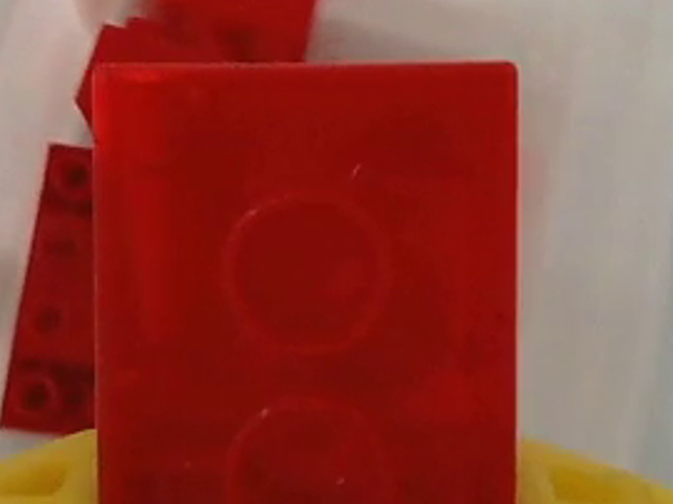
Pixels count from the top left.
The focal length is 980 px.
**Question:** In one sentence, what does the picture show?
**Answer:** It shows a close view of a red block between two yellow parts, with more red pieces on a whitish surface behind it.

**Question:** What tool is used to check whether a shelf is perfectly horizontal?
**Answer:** A spirit level

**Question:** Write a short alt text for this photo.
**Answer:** Red toy bricks seen up close

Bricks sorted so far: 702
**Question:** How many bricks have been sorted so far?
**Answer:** So far, 702 bricks have been sorted.

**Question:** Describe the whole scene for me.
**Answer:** A large, slightly see-through red block fills the middle of the view, with faint circles showing on its face. Other red brick-like pieces lie behind it on a pale, whitish surface. Yellow parts poke in at the bottom left and bottom right corners.

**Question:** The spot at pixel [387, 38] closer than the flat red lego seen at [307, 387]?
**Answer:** nope

